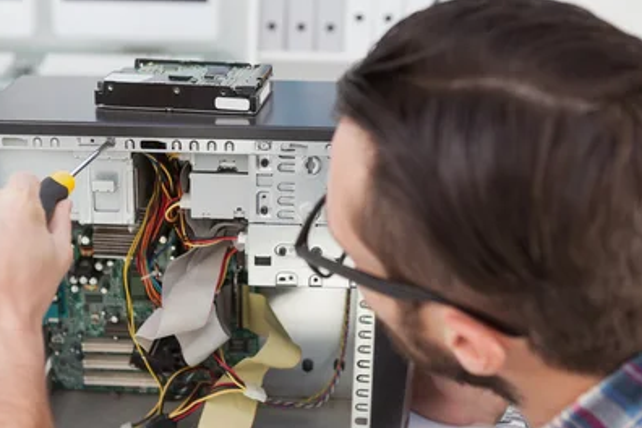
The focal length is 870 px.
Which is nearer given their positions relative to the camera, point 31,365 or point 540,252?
point 540,252

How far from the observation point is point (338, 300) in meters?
1.02

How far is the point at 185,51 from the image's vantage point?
2.80 meters

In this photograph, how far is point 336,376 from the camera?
41.9 inches

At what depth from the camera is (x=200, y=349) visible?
0.94 m

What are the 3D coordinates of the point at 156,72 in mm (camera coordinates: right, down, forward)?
(-176, -152, 921)

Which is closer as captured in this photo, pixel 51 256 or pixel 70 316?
pixel 51 256

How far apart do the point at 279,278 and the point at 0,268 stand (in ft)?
0.96

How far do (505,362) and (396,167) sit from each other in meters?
0.19

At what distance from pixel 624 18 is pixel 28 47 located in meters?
1.97

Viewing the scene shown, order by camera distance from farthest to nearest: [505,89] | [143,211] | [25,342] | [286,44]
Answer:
[286,44] → [143,211] → [25,342] → [505,89]

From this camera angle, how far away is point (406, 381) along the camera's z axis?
941mm

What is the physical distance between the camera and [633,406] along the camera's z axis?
631 mm

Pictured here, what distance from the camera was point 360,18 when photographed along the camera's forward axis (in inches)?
96.3

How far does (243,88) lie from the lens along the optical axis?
855 millimetres

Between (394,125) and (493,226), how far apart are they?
10 cm

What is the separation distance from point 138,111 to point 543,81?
1.50 ft

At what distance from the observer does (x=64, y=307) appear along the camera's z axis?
3.27ft

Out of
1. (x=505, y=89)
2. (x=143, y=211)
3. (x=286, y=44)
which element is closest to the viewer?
(x=505, y=89)

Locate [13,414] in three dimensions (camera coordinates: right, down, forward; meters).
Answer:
(-0.26, 0.17, 0.73)

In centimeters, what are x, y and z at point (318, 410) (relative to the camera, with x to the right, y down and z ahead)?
(0, 24, 106)

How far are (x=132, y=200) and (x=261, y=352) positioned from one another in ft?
0.77

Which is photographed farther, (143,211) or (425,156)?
(143,211)
